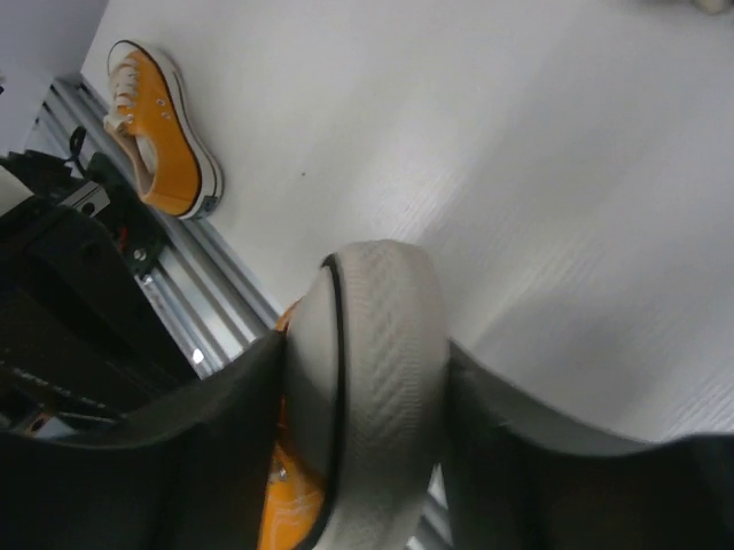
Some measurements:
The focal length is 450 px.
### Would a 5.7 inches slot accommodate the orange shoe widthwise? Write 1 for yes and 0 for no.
1

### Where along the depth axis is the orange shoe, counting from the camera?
From where the picture was taken, the orange shoe is about 16.9 inches away.

